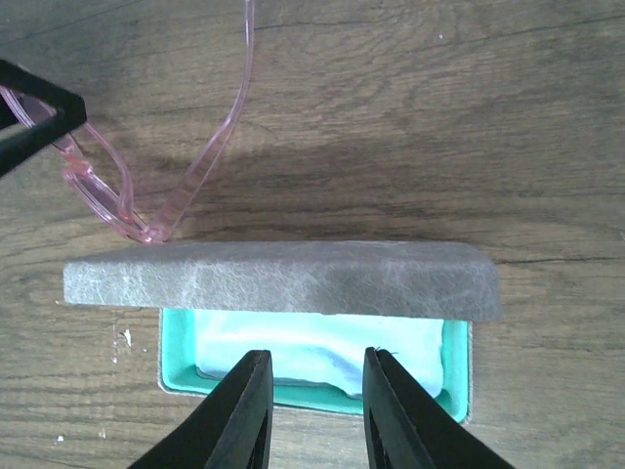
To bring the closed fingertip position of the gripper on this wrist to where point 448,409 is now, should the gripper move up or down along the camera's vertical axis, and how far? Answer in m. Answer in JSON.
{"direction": "down", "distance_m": 0.046}

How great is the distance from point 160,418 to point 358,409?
0.411ft

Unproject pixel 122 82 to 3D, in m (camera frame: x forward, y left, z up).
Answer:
(0.247, 0.123, 0.099)

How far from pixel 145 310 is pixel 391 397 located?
20.4 centimetres

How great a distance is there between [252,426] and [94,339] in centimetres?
22.0

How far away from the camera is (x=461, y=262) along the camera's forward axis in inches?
4.35

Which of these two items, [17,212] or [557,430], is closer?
[557,430]

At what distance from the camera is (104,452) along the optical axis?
23.7 centimetres

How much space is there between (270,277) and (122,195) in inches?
6.48

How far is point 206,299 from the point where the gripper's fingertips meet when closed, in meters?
0.05

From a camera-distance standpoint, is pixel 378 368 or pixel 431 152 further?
pixel 431 152

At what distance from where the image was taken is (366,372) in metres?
0.09

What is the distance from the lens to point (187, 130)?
232 mm

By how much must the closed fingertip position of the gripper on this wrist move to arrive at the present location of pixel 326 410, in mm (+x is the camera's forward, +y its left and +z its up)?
(90, -6, -51)

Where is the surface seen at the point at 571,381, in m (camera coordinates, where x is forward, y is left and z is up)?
(0.171, -0.119, -0.067)

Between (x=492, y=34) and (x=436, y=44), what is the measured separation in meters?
0.03

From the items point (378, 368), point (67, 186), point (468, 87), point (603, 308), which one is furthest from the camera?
point (67, 186)

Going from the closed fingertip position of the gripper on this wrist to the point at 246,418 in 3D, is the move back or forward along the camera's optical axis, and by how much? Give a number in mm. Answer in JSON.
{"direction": "back", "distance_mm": 32}

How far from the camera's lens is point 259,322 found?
0.690 ft

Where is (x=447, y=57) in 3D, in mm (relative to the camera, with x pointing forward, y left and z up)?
(193, -70, 91)

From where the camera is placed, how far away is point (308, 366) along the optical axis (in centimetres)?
20.3

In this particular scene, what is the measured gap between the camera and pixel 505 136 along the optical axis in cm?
18.4

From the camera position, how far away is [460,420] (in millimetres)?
169

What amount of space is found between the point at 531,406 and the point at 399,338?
2.61 inches

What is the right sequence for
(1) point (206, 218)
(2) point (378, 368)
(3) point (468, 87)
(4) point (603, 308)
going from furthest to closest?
(1) point (206, 218) > (3) point (468, 87) > (4) point (603, 308) > (2) point (378, 368)

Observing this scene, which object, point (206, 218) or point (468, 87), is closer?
point (468, 87)

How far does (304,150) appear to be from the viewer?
211 mm
